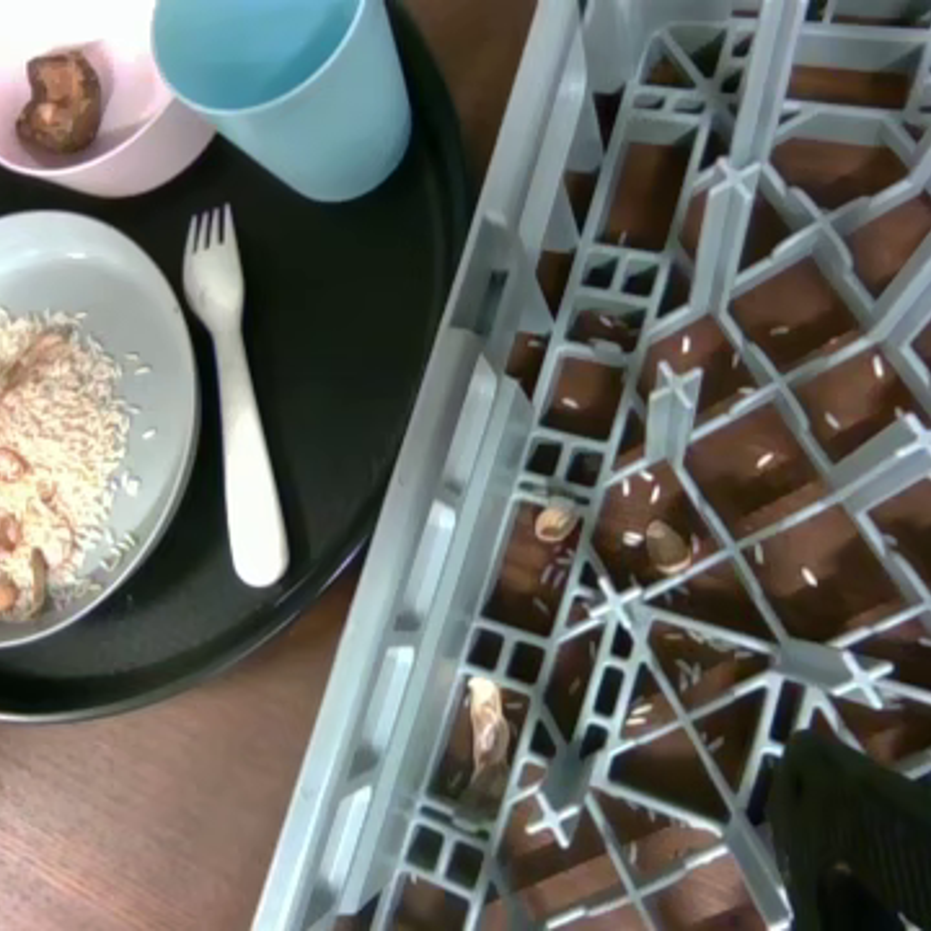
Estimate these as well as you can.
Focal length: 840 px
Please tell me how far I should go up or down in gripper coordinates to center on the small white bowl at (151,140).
Shift 5.1 cm up.
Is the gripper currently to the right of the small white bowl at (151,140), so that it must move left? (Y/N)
Y
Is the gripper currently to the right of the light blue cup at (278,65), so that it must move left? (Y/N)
Y
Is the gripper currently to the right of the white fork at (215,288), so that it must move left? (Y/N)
Y
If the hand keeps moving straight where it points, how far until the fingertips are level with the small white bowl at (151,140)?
The small white bowl at (151,140): 27.5 cm.
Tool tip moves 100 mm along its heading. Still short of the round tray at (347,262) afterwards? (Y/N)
Y
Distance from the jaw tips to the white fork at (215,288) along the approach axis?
26.5 cm more.
